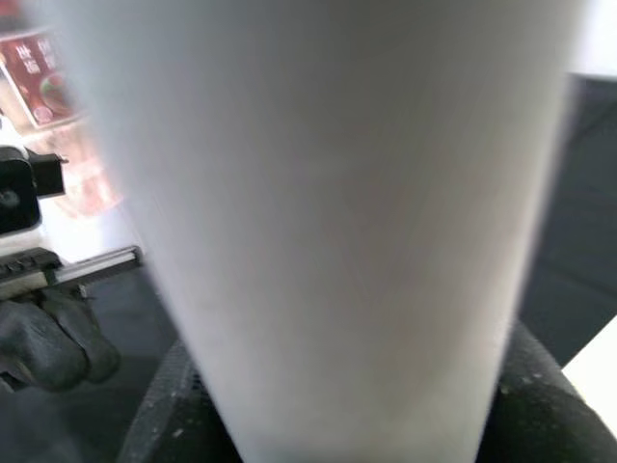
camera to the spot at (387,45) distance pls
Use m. Maybe 0.039 meters.
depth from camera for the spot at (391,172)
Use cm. 4.5 centimeters, roughly.
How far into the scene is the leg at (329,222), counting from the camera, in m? 0.047 meters from the camera.
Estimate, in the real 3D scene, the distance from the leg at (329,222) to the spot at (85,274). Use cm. It comes to 20.4 centimeters.
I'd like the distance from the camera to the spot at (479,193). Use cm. 4.8 centimeters or so.
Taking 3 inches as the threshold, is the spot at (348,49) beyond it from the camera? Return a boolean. false
